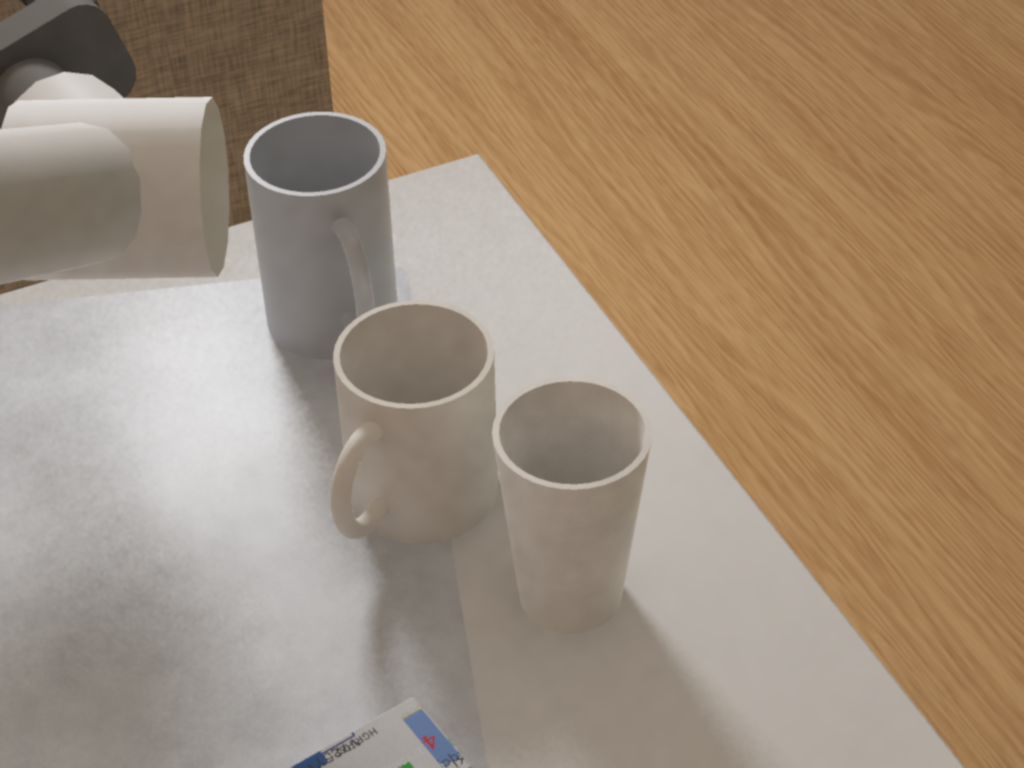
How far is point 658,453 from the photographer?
0.965m

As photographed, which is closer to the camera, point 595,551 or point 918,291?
point 595,551

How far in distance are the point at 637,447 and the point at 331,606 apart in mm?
175

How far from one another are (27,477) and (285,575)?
0.518 feet

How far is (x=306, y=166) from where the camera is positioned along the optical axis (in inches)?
40.09

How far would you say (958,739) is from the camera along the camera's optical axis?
5.111ft

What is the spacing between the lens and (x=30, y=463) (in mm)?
966

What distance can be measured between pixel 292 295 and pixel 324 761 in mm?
302

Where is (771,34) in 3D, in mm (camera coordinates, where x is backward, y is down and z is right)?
(-2362, -452, 335)

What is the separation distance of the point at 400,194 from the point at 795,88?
1.240m

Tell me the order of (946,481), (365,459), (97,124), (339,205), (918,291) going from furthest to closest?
(918,291)
(946,481)
(339,205)
(365,459)
(97,124)

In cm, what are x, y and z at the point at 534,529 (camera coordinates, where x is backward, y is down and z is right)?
(-82.4, 6.6, 1.0)

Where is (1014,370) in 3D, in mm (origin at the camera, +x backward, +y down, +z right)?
(-1892, -14, 520)

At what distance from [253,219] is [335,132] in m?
0.068

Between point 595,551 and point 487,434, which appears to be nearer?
point 595,551

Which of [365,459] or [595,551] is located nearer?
[595,551]

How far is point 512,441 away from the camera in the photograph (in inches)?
33.27

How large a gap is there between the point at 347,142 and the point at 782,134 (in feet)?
4.191

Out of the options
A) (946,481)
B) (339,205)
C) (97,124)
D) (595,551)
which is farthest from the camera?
(946,481)

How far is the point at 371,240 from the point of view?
98.1 cm

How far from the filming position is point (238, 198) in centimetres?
150.4

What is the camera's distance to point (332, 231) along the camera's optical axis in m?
0.962

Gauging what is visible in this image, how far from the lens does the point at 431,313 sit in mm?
913
